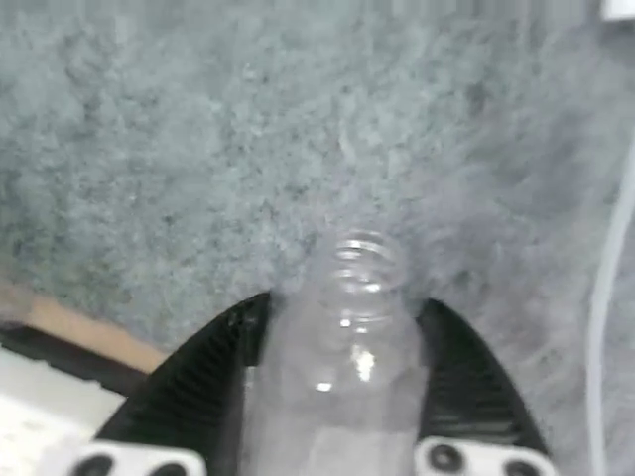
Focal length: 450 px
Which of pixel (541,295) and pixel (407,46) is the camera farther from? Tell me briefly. Pixel (541,295) is farther.
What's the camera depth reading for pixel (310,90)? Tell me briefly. Close to 98 mm.
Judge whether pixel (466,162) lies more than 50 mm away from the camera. yes
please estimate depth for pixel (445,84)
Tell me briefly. Looks like 96 mm.
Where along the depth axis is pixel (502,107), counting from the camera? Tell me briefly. Close to 98 mm.
